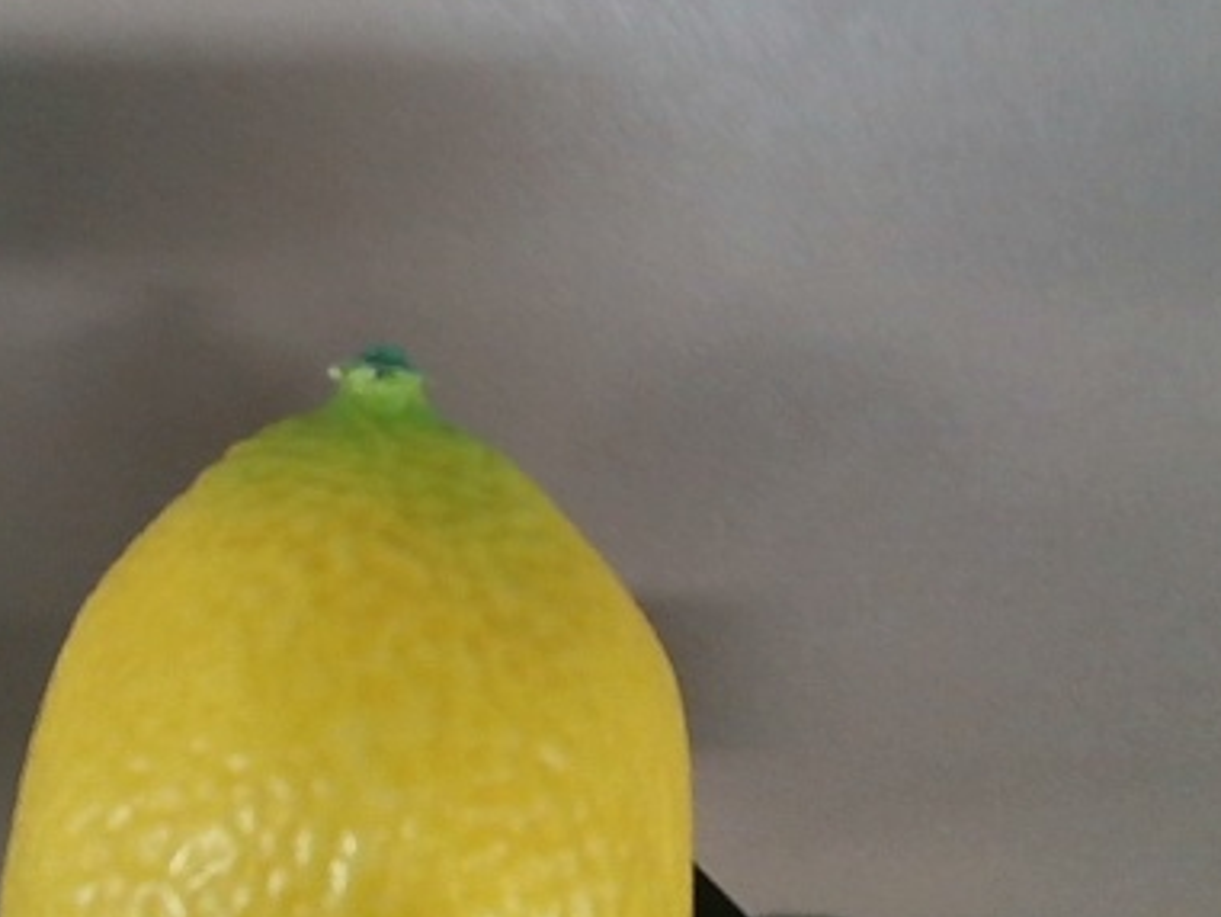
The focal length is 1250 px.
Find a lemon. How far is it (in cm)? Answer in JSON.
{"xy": [350, 857], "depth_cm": 8.6}
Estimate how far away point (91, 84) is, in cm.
17.7
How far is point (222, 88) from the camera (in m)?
0.177
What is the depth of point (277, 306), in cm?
18.5
